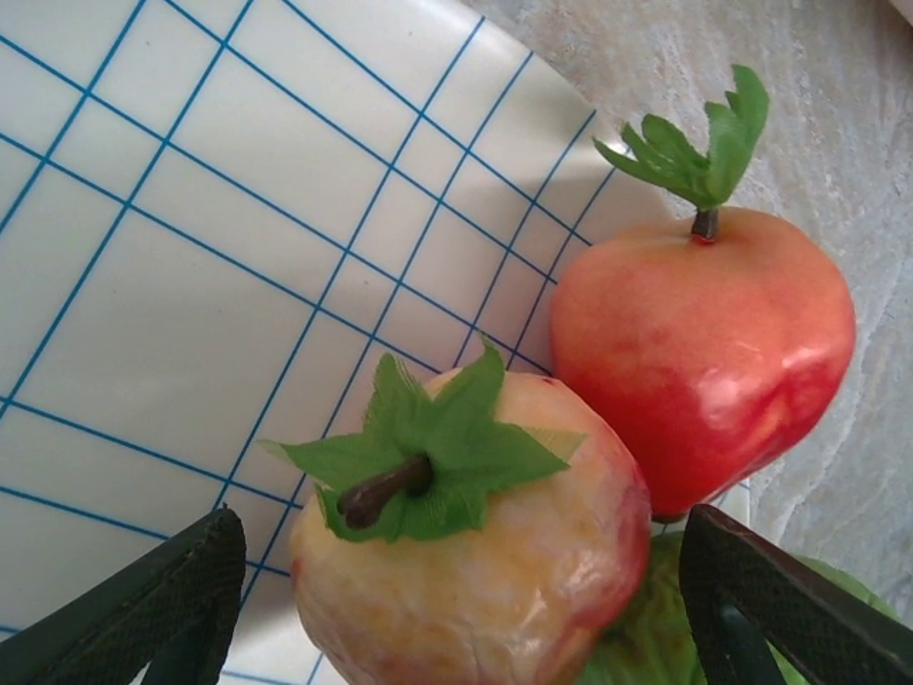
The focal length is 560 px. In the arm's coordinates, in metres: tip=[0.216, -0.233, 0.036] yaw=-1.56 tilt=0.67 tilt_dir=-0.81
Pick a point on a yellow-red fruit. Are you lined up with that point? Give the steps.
Yellow-red fruit: at (471, 585)
Where the gripper would land, going straight down: (462, 537)
Gap right in the picture ~ -0.011 m
Gap up in the picture ~ 0.003 m
Picture right, in the arm's axes = (cos(yaw), sin(yaw)) = (cos(-1.56), sin(-1.56)) = (0.011, -1.000)
Picture up, in the arm's axes = (-sin(yaw), cos(yaw)) = (1.000, 0.011)
Move = gap right * picture right + gap up * picture up = -0.011 * (0.011, -1.000) + 0.003 * (1.000, 0.011) = (0.003, 0.011) m
New position = tip + move = (0.216, -0.233) + (0.003, 0.011) = (0.219, -0.222) m
Distance to move = sqrt(0.003**2 + 0.011**2) = 0.011 m
Lined up (within 0.02 m)? 0.011 < 0.02, so yes
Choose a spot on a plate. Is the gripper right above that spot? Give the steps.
Plate: at (171, 286)
Where the gripper would land, going straight down: (462, 537)
Gap right in the picture ~ -0.042 m
Gap up in the picture ~ 0.042 m
Picture right, in the arm's axes = (cos(yaw), sin(yaw)) = (cos(-1.56), sin(-1.56)) = (0.011, -1.000)
Picture up, in the arm's axes = (-sin(yaw), cos(yaw)) = (1.000, 0.011)
Move = gap right * picture right + gap up * picture up = -0.042 * (0.011, -1.000) + 0.042 * (1.000, 0.011) = (0.042, 0.042) m
New position = tip + move = (0.216, -0.233) + (0.042, 0.042) = (0.258, -0.191) m
Distance to move = sqrt(0.042**2 + 0.042**2) = 0.059 m
Lined up (within 0.02 m)? 0.059 >= 0.02, so no
